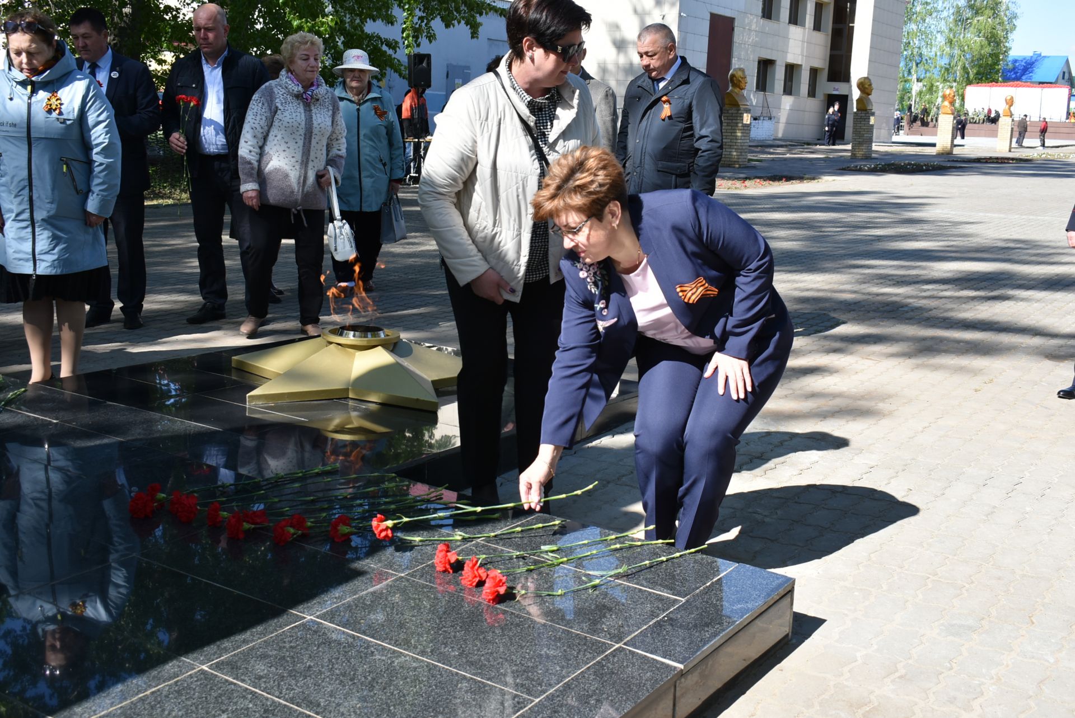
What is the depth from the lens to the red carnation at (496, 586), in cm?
312.5
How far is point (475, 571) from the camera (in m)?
3.238
